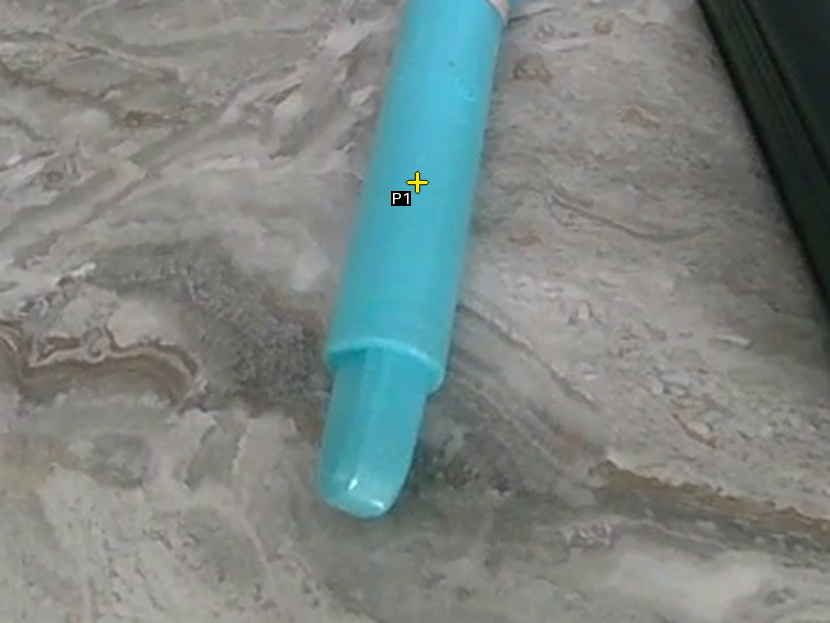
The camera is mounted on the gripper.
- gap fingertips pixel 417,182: 183 mm
